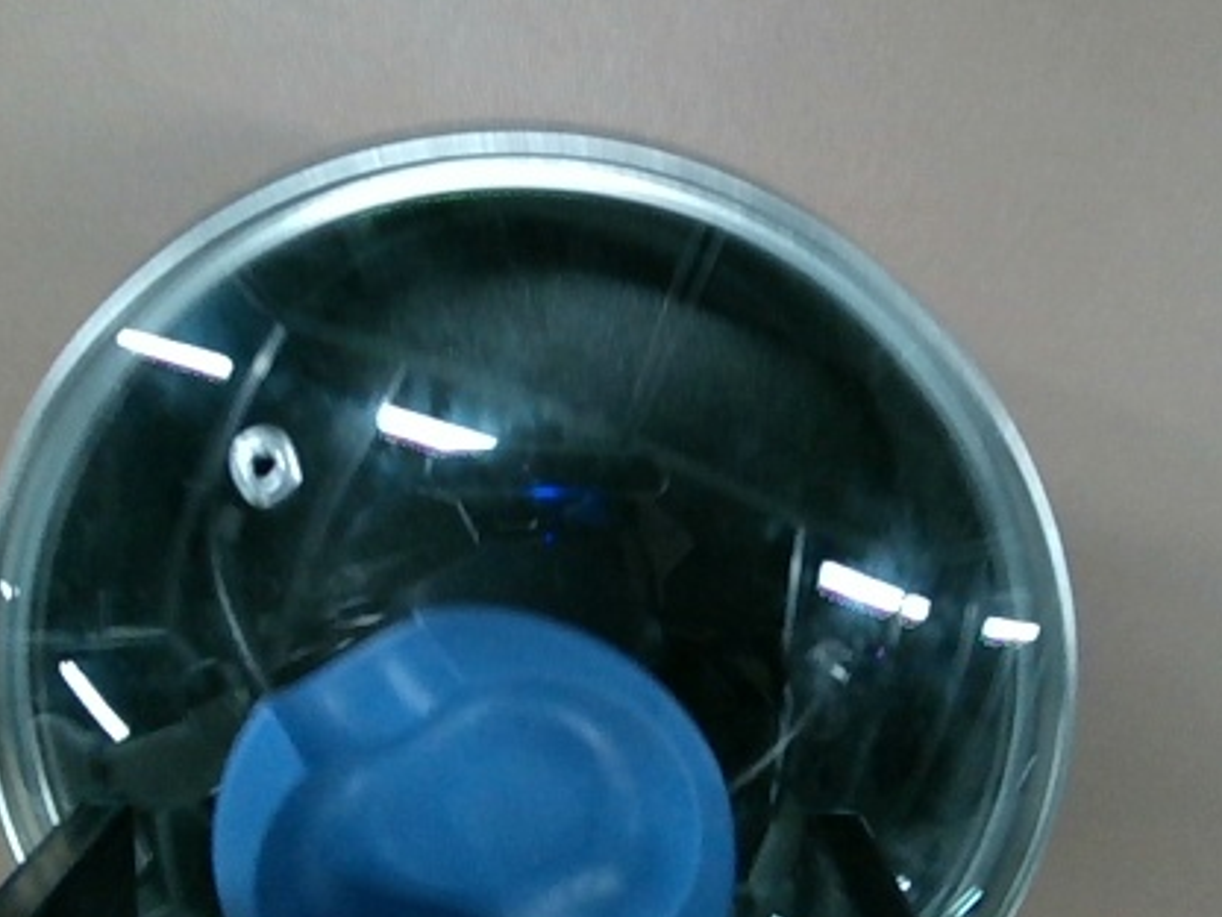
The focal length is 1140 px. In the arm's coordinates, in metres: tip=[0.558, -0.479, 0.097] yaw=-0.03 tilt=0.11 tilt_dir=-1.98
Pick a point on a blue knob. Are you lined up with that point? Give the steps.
Blue knob: at (471, 865)
Spot straight below the gripper: (472, 834)
Gap right in the picture ~ 0.004 m
Gap up in the picture ~ 0.012 m (as if seen from straight overhead; perspective puts the point's pixel below the landing spot)
Picture right, in the arm's axes = (cos(yaw), sin(yaw)) = (cos(-0.03), sin(-0.03)) = (1.000, -0.030)
Picture up, in the arm's axes = (-sin(yaw), cos(yaw)) = (0.030, 1.000)
Move = gap right * picture right + gap up * picture up = 0.004 * (1.000, -0.030) + 0.012 * (0.030, 1.000) = (0.004, 0.012) m
New position = tip + move = (0.558, -0.479) + (0.004, 0.012) = (0.562, -0.467) m
Distance to move = sqrt(0.004**2 + 0.012**2) = 0.013 m
Lined up (within 0.02 m)? 0.013 < 0.02, so yes
